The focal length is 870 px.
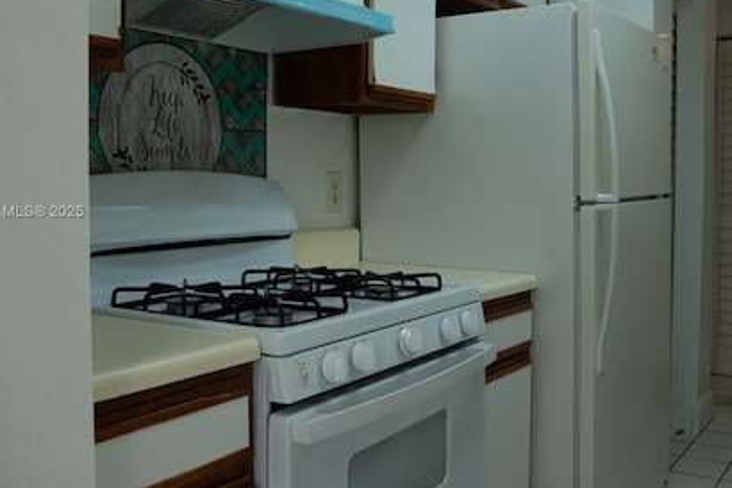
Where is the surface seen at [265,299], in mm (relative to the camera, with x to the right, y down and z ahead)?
(-195, 107, 1724)

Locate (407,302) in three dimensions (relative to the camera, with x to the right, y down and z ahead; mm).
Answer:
(88, 122, 1810)

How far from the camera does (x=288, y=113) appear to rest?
252cm

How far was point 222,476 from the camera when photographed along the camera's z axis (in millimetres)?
1441

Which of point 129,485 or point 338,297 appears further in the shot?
point 338,297

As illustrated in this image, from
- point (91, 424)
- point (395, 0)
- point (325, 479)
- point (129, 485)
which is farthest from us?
point (395, 0)

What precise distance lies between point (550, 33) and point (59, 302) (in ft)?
5.60

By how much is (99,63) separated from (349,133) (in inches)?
48.8

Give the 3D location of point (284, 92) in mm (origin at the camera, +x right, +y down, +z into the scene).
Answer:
(-225, -423, 2442)

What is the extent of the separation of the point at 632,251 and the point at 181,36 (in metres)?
1.45

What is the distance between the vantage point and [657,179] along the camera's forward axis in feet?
9.35

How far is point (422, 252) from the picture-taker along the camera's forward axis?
263 centimetres

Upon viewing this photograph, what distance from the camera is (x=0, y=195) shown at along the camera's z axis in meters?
0.93

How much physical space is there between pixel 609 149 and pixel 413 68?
23.6 inches

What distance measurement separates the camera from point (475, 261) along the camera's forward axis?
2524 millimetres

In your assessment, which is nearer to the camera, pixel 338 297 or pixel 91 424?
pixel 91 424

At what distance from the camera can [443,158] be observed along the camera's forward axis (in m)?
2.56

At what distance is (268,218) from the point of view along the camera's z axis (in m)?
2.31

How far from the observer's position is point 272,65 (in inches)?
97.0

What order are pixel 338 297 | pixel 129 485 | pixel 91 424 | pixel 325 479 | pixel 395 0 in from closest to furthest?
pixel 91 424 → pixel 129 485 → pixel 325 479 → pixel 338 297 → pixel 395 0

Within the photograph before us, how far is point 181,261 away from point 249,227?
23 cm

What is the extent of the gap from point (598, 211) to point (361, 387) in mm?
1019
